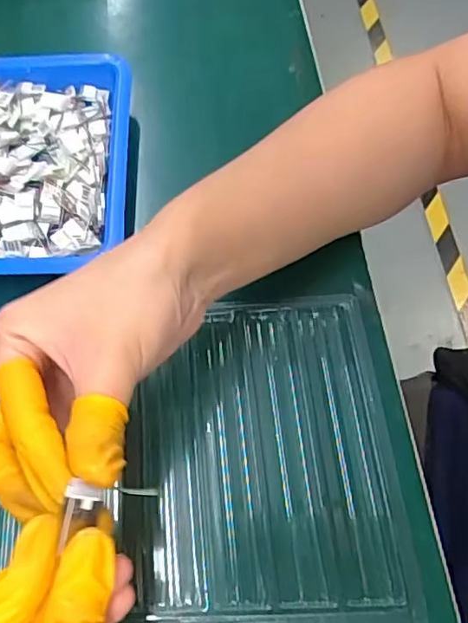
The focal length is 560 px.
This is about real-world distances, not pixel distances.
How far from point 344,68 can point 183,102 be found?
133.9 centimetres

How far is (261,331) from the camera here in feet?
1.036

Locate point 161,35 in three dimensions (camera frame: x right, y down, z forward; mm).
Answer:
(-56, -200, 420)

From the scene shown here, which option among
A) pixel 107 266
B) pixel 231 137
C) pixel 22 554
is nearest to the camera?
pixel 22 554

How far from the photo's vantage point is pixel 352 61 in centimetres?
161.7

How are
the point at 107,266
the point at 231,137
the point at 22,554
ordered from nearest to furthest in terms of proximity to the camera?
the point at 22,554 < the point at 107,266 < the point at 231,137

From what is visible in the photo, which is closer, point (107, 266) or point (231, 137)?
point (107, 266)

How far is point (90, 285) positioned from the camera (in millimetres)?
215

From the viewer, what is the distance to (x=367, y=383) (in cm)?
30.9

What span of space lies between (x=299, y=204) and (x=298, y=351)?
0.269 feet

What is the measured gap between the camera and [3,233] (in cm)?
32.0

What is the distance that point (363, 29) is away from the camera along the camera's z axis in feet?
5.457

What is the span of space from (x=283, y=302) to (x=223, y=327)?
0.036 metres

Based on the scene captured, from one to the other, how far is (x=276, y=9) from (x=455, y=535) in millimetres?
400

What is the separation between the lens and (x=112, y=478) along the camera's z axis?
0.553ft

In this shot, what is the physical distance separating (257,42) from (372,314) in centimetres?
22.5

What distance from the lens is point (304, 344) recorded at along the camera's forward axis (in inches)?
12.41

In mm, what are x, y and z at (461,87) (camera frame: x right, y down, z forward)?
(116, -117, 331)

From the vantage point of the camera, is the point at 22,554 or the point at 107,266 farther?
the point at 107,266

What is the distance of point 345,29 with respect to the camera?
163.5 cm

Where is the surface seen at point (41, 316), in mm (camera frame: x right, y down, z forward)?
(-75, 2, 209)

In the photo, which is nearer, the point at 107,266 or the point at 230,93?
the point at 107,266

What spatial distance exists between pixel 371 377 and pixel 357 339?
0.86 inches
